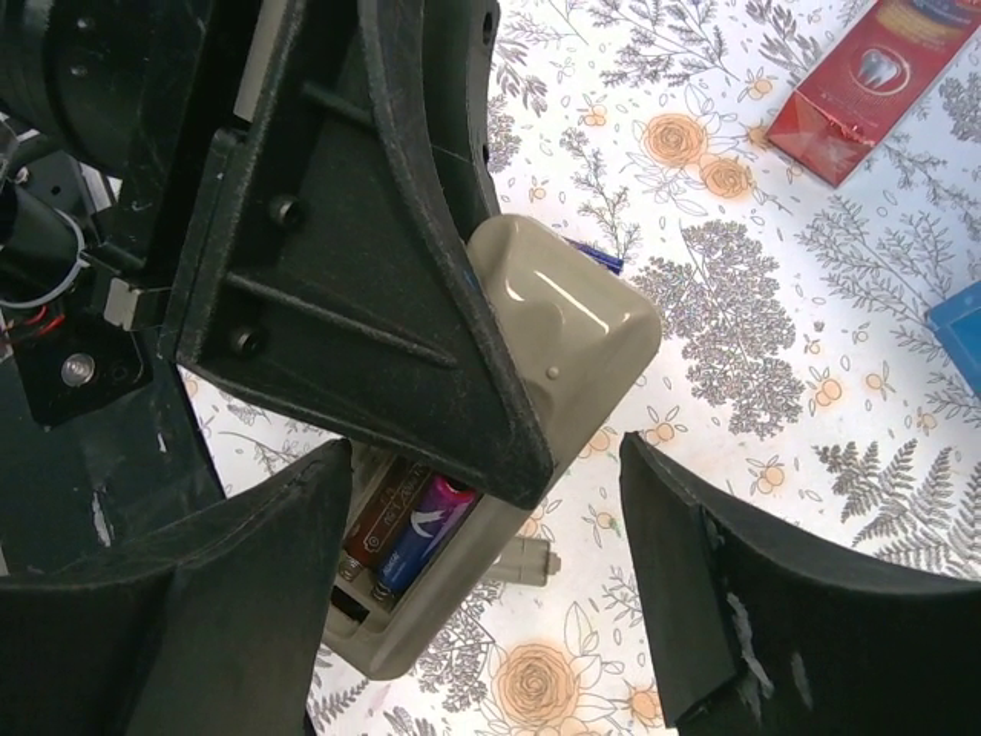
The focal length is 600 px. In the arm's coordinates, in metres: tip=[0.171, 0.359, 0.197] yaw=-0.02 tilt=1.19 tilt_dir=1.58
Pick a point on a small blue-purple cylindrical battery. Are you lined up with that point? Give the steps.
Small blue-purple cylindrical battery: pixel (445, 505)
Spot straight below the gripper: (485, 452)
Gap right in the picture: about -0.009 m
Gap up in the picture: about -0.014 m
Picture right, in the arm's axes = (cos(yaw), sin(yaw)) = (cos(-0.02), sin(-0.02)) = (1.000, -0.020)
Picture up, in the arm's axes = (-sin(yaw), cos(yaw)) = (0.020, 1.000)
Move = gap right * picture right + gap up * picture up = -0.009 * (1.000, -0.020) + (-0.014) * (0.020, 1.000) = (-0.009, -0.014) m
Target = tip + move = (0.171, 0.359) + (-0.009, -0.014) = (0.162, 0.345) m
Distance to move = sqrt((-0.009)^2 + (-0.014)^2) = 0.017 m
Lined up (within 0.02 m)? 0.017 < 0.02, so yes
